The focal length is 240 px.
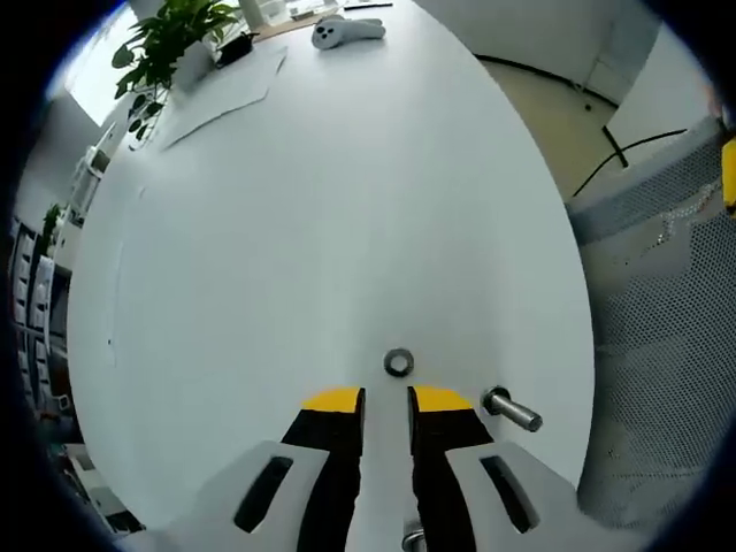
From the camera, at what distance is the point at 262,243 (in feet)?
0.59

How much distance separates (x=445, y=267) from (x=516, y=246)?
0.06m

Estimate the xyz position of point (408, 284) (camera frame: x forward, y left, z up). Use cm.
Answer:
(16.3, -1.8, -0.4)

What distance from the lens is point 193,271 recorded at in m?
0.18

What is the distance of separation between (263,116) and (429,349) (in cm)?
31.8

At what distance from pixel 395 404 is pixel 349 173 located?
0.18 m

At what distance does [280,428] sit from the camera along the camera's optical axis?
0.14 meters

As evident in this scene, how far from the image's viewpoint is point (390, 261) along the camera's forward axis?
0.17 metres

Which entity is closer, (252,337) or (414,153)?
(252,337)

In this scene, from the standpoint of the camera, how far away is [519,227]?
0.548 feet

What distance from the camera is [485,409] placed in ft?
0.42

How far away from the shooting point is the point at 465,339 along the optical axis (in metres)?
0.15

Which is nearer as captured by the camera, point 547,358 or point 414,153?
point 547,358

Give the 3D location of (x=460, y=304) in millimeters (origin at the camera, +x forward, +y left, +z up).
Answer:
(157, -53, -17)

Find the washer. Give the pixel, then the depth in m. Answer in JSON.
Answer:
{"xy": [397, 362], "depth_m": 0.151}

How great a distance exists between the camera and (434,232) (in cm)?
17.1

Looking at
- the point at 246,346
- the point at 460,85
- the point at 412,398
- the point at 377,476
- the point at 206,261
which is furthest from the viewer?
the point at 460,85

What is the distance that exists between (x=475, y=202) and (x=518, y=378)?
136mm
